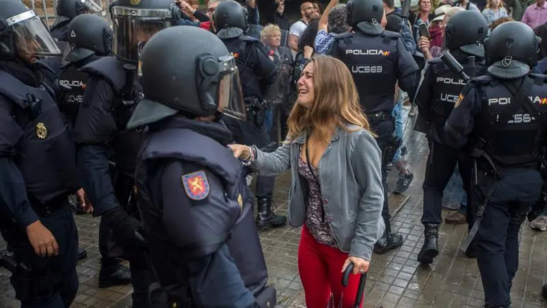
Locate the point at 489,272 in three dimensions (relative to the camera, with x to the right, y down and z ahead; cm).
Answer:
(159, 87, 389)

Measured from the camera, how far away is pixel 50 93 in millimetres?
3766

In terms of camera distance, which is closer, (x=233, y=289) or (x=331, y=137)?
(x=233, y=289)

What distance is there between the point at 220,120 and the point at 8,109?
1.43 metres

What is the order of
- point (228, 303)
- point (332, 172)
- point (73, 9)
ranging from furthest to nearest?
1. point (73, 9)
2. point (332, 172)
3. point (228, 303)

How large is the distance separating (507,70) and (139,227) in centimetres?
277

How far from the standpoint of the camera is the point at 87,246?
216 inches

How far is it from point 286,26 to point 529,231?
5.90 meters

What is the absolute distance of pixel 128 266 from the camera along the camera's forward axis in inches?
194

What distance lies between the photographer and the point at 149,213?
2.09m

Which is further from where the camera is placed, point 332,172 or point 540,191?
point 540,191

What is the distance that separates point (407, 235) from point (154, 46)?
13.2ft

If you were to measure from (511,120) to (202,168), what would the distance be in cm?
272

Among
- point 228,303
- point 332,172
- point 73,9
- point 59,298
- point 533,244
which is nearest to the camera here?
point 228,303

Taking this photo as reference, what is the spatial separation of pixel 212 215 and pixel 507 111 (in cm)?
270

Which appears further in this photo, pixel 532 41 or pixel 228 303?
pixel 532 41

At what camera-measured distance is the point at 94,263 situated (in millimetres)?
5145

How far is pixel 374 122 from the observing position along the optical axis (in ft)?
16.7

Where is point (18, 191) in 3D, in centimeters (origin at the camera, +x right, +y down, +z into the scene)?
(-149, 22, 309)

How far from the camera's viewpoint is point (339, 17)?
594 cm

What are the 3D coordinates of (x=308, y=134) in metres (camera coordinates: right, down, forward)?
(0.21, -0.12, 3.16)

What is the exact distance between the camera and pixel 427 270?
481 cm

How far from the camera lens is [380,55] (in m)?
5.02
